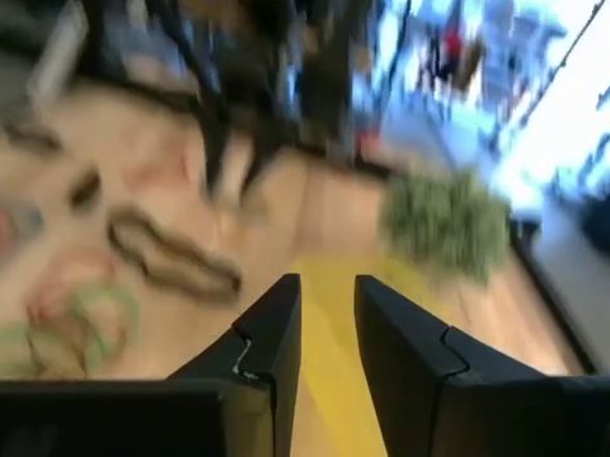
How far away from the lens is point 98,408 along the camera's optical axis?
3.4cm

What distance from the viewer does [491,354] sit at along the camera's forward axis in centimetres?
6.7

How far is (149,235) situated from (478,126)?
14.308 ft

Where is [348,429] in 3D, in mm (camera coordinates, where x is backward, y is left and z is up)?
(-296, -31, -144)

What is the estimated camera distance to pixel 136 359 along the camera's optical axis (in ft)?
0.993

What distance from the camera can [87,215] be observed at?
407mm

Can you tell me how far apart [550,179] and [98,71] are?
4.166 m

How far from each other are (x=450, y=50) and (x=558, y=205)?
5.657 ft

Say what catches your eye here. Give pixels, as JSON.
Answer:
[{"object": "bin", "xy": [327, 298]}]

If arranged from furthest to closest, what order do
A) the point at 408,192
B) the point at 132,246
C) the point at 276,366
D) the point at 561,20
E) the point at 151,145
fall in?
the point at 561,20 > the point at 151,145 > the point at 408,192 > the point at 132,246 > the point at 276,366

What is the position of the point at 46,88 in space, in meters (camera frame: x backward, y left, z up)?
(-0.552, 0.353, 0.192)

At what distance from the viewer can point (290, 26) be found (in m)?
0.381

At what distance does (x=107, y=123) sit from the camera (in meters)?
0.564

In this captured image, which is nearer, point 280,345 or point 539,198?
point 280,345

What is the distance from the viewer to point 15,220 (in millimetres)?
369

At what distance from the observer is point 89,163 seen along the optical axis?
1.563ft

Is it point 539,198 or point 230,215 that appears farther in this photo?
point 539,198

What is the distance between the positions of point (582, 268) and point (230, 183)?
3.064 metres
